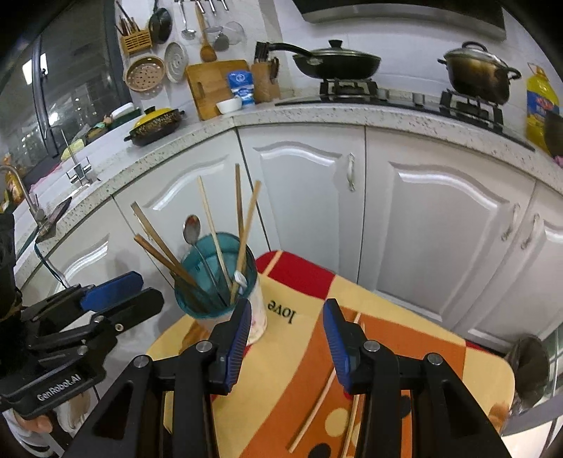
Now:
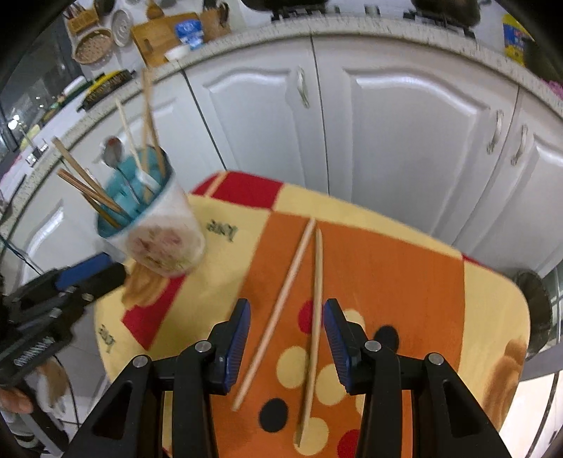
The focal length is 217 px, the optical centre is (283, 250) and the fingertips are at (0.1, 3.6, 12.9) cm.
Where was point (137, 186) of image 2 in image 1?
[213, 267]
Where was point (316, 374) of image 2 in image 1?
[353, 426]
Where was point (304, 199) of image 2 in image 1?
[352, 293]
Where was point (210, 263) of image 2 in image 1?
[271, 341]
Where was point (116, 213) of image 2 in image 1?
[194, 289]
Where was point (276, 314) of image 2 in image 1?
[327, 386]
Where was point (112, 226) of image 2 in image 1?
[190, 300]
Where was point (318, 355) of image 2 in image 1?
[356, 414]
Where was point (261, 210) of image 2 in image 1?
[317, 299]
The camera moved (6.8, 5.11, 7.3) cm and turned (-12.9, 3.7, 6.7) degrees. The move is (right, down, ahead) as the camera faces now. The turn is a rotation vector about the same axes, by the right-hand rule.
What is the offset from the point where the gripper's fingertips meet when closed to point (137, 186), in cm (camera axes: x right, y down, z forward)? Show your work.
Same point in image 1: (213, 267)
Lens distortion: too large to triangulate
Estimated depth ≈ 23.9 cm
Right of the camera ≈ -20.0 cm
Down from the camera ≈ -8.7 cm
Offset = (right, down, depth) - fingertips = (-20.0, -8.7, 23.9) - (0.1, 3.6, 12.9) = (-20.1, -12.3, 11.0) cm
Would the fingertips close on that exact spot? no
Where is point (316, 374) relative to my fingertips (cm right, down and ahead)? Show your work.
Same point in image 1: (353, 426)
Lens distortion: too large to triangulate
Estimated depth ≈ 17.5 cm
Right of the camera ≈ 3.0 cm
Down from the camera ≈ 11.4 cm
Offset = (right, down, depth) - fingertips = (3.0, 11.4, 17.5) - (0.1, 3.6, 12.9) = (2.9, 7.8, 4.6) cm
Would the fingertips close on that exact spot? no
